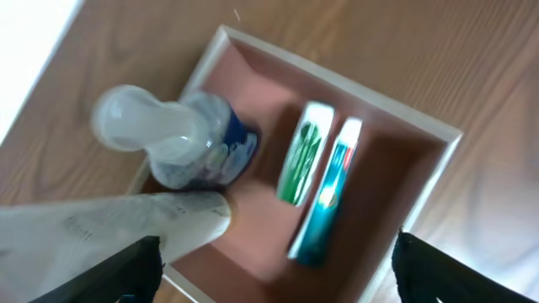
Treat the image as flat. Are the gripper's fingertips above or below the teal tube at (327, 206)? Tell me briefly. In the image, the gripper's fingertips are below the teal tube at (327, 206).
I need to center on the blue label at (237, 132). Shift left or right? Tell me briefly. My answer: left.
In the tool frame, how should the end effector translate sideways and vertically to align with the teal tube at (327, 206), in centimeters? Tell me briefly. You'd move 5.3 cm to the right and 8.7 cm down.
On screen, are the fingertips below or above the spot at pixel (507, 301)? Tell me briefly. In the 2D image, the fingertips are above the spot at pixel (507, 301).
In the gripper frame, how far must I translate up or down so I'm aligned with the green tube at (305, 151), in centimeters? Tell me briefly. The gripper should go 2.8 cm down.
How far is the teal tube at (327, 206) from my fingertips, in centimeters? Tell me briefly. My estimate: 17.2 cm.
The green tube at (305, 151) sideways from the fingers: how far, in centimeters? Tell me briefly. Just about 2.9 cm to the right.
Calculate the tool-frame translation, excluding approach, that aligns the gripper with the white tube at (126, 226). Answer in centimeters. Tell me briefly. You'd move 8.2 cm to the left and 3.5 cm down.
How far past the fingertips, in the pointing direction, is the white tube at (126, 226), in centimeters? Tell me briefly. About 5.0 cm, forward only.
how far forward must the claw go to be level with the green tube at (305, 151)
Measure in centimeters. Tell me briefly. 13.3 cm.
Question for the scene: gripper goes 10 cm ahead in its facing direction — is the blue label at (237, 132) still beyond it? Yep
